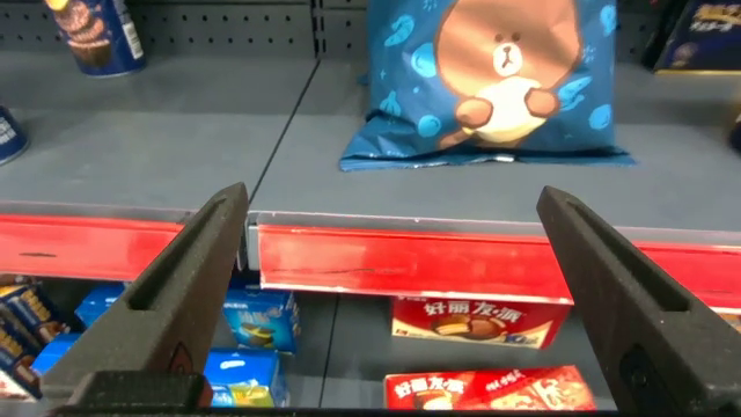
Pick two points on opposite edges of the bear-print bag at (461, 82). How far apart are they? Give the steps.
Physical size ~ 15.9 cm
Endpoints: (370, 85), (613, 79)
Apparent size = sqrt((613 - 370)**2 + (85 - 79)**2) = 243 px
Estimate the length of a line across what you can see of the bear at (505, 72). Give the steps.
Physical size ~ 8.1 cm
Endpoints: (439, 74), (571, 72)
Apparent size = sqrt((571 - 439)**2 + (74 - 72)**2) = 132 px
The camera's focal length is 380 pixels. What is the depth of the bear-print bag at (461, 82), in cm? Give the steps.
Distance = focal length * physical size / apparent size = 380 * 15.9 / 243 = 24.9 cm
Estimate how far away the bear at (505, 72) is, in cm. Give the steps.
Distance = focal length * physical size / apparent size = 380 * 8.1 / 132 = 23.3 cm
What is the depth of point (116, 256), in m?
0.244
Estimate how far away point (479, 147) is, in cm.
28.1
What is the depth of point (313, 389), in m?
0.558
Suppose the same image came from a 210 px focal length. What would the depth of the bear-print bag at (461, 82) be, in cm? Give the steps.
Distance = focal length * physical size / apparent size = 210 * 15.9 / 243 = 13.7 cm
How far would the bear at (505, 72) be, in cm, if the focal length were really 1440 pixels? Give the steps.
Distance = focal length * physical size / apparent size = 1440 * 8.1 / 132 = 88.4 cm
